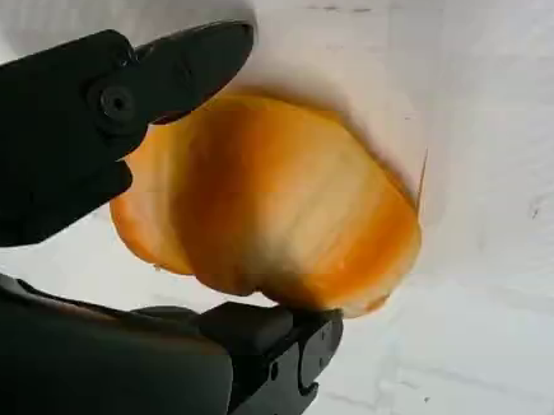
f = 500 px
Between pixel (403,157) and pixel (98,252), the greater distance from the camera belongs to pixel (98,252).
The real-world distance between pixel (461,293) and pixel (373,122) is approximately 89 mm.
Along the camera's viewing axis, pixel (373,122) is 150 mm out.
